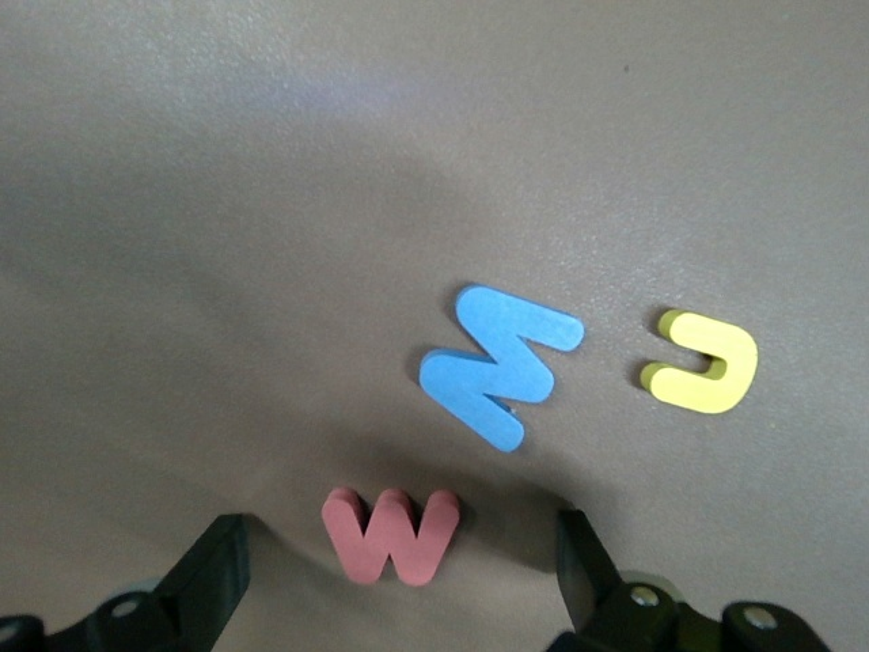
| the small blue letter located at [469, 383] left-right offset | right 0.019 m |
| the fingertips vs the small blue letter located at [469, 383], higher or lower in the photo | lower |
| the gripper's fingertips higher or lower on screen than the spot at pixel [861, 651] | higher |
